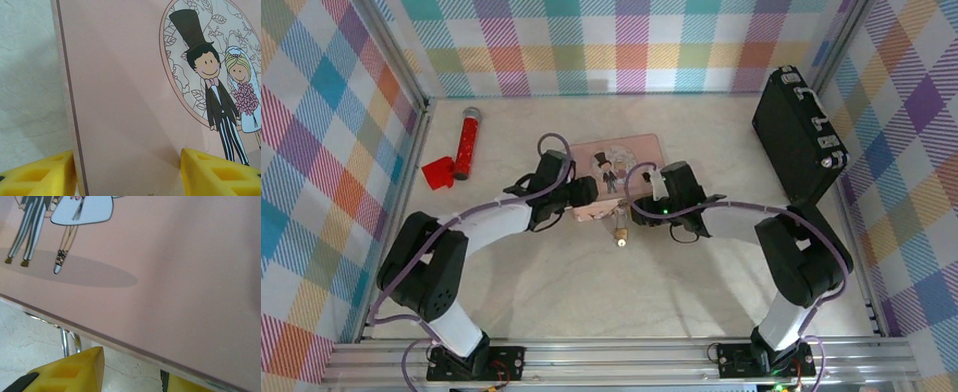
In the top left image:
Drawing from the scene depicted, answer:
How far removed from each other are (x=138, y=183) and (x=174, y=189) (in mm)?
23

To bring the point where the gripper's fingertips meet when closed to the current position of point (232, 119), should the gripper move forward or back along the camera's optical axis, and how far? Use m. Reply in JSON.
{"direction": "forward", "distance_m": 0.025}

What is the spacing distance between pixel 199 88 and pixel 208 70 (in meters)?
0.02

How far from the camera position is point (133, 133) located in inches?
3.42

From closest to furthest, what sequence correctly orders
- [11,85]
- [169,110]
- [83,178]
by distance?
[83,178]
[169,110]
[11,85]

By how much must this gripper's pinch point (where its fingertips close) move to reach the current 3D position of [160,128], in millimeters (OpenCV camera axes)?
(18, -18, 1)

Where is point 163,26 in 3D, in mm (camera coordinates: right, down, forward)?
(24, -48, 107)

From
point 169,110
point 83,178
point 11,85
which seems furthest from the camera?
point 11,85

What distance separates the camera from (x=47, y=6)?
6.65 inches

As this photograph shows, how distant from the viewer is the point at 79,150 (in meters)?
0.07

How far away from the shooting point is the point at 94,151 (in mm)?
78

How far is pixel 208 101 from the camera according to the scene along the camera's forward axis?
112mm

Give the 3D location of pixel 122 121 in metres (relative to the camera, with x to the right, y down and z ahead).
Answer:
(-0.003, 0.012, 0.086)

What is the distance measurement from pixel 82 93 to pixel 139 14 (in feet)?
0.20

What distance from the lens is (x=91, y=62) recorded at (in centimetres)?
8.4

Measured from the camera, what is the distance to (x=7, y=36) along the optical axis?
14.9 centimetres

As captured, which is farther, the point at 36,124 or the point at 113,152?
the point at 36,124

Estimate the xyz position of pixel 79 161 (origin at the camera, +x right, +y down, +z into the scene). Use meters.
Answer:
(-0.023, 0.030, 0.075)

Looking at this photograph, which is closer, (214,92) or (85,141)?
(85,141)

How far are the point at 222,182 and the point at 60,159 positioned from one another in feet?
0.23

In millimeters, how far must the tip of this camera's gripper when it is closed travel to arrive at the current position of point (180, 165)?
30

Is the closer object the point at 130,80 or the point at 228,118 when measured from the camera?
the point at 130,80

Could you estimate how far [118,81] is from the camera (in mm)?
88

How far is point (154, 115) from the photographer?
0.09m

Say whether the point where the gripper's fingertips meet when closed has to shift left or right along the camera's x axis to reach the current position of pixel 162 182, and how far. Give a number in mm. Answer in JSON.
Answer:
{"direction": "right", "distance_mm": 18}

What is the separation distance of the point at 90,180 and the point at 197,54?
0.346 feet
